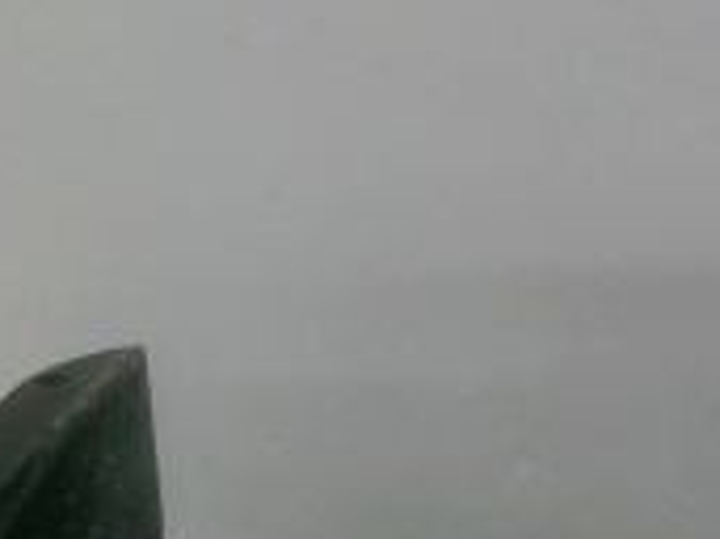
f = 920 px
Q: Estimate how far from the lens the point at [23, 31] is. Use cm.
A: 23.6
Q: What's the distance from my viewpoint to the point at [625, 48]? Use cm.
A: 18.9
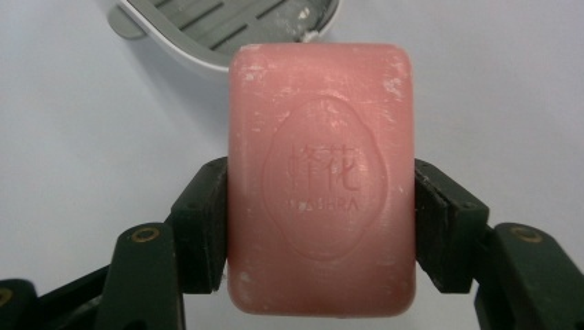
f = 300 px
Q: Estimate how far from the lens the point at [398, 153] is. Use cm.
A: 8.0
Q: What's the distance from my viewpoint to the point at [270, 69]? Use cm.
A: 8.1
